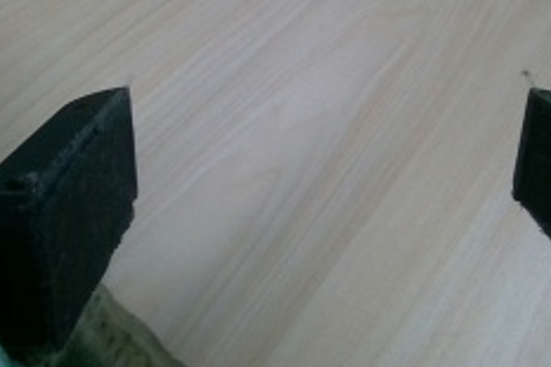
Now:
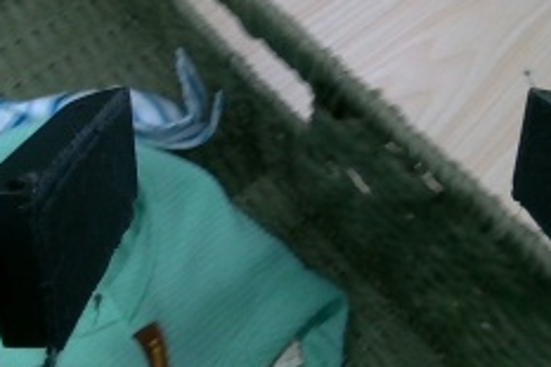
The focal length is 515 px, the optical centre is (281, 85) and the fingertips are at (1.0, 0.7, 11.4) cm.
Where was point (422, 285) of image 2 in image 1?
out of view
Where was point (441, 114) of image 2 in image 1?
[290, 194]
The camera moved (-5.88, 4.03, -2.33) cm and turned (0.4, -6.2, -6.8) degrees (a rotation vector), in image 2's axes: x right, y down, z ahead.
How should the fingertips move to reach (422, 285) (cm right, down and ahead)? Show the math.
Same point in image 1: out of view, so can't triangulate
Depth ≈ 17.6 cm
Right of the camera = (x - centre x) * depth / focal length = (422 - 281) * 17.6 / 515 = 4.8 cm
Down from the camera = (y - centre y) * depth / focal length = (285 - 85) * 17.6 / 515 = 6.8 cm
From the fingertips = (right, down, depth) - fingertips = (4.8, 6.8, 17.6) - (1.0, 0.7, 11.4) = (3.8, 6.1, 6.2) cm
Between the fingers? no
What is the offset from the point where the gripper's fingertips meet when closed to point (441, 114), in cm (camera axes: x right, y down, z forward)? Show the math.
Same point in image 1: (290, 194)
Lens distortion: small
With the camera's turn undone = (290, 194) rotated by (-0.4, 6.2, 6.8) degrees = (333, 202)
Parallax in x = 333 - 441 = -108 px
Pixels from centre = 333 - 281 = 52 px
Depth = (focal length * move right - pixels from centre * move ahead) / parallax = (515 * (-5.88) - 52 * (-2.33)) / (-108) = (-3028.2 - (-121.16)) / (-108) = -2907.04 / (-108) = 26.9 cm
Right of the camera = (x - centre x) * depth / focal length = (441 - 281) * 26.9 / 515 = 8.4 cm
Down from the camera = (y - centre y) * depth / focal length = (114 - 85) * 26.9 / 515 = 1.5 cm
From the fingertips = (right, down, depth) - fingertips = (8.4, 1.5, 26.9) - (1.0, 0.7, 11.4) = (7.4, 0.8, 15.5) cm
Between the fingers? no
